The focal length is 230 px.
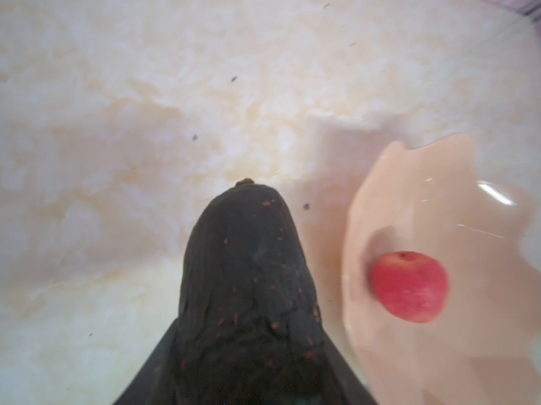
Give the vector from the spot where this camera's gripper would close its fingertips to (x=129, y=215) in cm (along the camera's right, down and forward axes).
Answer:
(-9.8, -4.1, 7.2)

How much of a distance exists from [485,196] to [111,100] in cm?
37.0

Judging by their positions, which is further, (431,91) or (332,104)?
(431,91)

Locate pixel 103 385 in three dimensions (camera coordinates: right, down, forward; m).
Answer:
(-0.114, 0.117, 0.143)

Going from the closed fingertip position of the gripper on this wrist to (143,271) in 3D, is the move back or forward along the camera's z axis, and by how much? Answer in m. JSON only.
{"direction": "forward", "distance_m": 0.070}

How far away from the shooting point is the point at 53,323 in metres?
0.137

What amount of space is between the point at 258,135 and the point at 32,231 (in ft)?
0.624

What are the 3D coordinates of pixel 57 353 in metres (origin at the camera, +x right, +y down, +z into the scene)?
(-0.140, 0.094, 0.135)

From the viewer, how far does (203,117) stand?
0.663 feet

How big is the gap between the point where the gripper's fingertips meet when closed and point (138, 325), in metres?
0.111

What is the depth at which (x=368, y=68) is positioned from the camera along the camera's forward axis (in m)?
0.302

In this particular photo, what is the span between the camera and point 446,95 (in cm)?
36.0

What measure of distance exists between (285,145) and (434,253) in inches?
8.03

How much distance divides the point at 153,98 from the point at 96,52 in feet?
0.179

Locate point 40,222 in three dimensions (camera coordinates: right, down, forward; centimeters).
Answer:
(-16.0, 1.3, 14.1)

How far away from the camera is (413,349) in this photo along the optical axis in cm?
23.6

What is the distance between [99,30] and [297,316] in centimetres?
25.2

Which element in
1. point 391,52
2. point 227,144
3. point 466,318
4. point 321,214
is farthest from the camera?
point 391,52

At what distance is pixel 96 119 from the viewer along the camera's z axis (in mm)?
166

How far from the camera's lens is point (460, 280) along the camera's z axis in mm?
276

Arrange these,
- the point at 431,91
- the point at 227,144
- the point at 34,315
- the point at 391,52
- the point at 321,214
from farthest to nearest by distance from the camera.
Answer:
the point at 431,91, the point at 391,52, the point at 321,214, the point at 227,144, the point at 34,315

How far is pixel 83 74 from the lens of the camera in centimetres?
16.7

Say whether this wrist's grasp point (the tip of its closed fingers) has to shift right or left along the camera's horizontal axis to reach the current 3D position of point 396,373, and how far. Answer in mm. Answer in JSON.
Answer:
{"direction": "right", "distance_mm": 117}

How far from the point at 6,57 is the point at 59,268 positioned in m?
0.152

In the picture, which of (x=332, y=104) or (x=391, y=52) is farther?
(x=391, y=52)

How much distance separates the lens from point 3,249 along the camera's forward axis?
131mm

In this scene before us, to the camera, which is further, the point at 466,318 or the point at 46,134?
the point at 466,318
